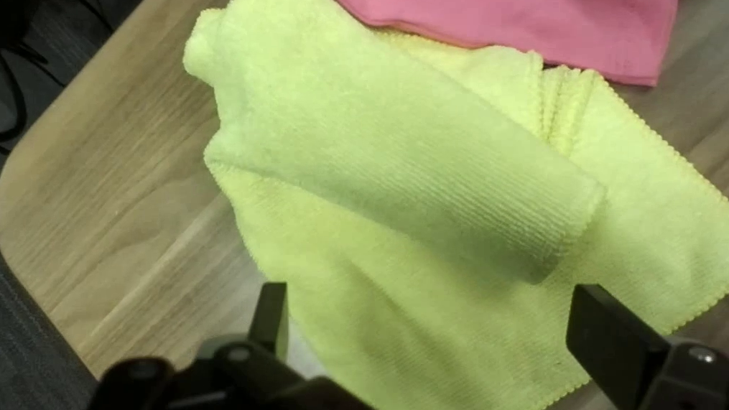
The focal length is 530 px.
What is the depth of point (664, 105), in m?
0.207
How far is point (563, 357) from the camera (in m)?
0.198
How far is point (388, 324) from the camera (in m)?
0.211
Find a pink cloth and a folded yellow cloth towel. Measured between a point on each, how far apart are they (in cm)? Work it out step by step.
Pink cloth: pixel (522, 11), depth ≈ 21.7 cm
Folded yellow cloth towel: pixel (423, 183), depth ≈ 18.1 cm
Difference in the image plane ≈ 8.8 cm
Depth difference = 21.7 − 18.1 = 3.6 cm
Straight-line distance = √(difference in the image plane² + depth difference²) = √(8.8² + 3.6²) = 9.5 cm
